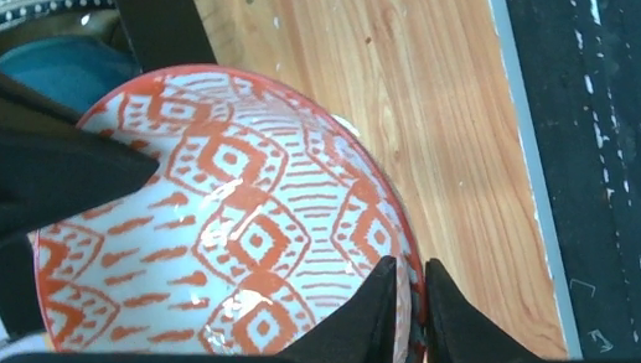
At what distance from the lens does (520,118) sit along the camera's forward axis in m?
0.244

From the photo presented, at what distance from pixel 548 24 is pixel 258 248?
157 millimetres

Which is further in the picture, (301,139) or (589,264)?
(589,264)

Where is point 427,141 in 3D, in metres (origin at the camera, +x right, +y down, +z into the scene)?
(0.057, -0.021, 0.282)

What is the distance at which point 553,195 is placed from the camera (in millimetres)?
242

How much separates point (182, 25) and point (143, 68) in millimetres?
44

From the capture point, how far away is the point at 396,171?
30.1 cm

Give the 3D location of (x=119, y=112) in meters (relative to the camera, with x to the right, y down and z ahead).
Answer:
(-0.053, -0.019, 0.156)

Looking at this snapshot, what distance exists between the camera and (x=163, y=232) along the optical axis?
0.186 m

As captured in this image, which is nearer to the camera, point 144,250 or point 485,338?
point 485,338

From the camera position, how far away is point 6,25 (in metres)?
0.320

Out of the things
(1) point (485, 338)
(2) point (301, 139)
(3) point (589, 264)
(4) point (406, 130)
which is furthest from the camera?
(4) point (406, 130)

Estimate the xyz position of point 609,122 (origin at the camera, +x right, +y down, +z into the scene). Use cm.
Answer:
(12.5, -2.6, 21.6)

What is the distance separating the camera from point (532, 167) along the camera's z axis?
0.807ft

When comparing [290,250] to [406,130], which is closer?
[290,250]

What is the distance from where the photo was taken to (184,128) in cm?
16.8

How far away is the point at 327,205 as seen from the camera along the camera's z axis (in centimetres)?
17.5

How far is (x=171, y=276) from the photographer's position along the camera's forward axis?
18.9cm

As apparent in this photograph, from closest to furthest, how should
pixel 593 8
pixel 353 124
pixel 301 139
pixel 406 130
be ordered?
pixel 301 139, pixel 593 8, pixel 406 130, pixel 353 124

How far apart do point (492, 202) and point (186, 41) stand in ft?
0.662

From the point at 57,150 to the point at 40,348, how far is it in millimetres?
699

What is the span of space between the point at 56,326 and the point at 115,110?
0.227 ft
